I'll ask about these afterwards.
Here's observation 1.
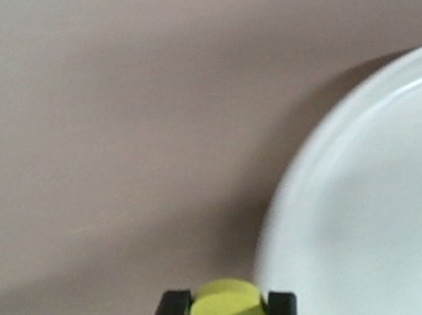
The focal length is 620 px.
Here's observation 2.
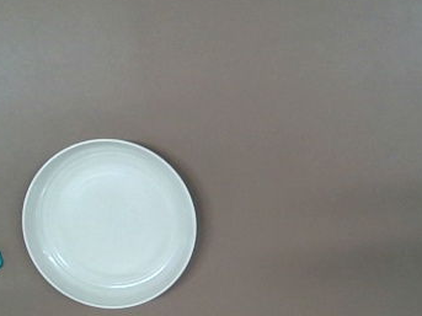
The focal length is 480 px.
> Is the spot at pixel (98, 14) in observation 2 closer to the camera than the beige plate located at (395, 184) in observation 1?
No
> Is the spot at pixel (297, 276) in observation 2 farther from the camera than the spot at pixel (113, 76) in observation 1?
Yes
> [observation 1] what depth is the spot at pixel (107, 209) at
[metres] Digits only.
0.244
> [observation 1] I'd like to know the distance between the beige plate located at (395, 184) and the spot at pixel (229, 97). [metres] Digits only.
0.078
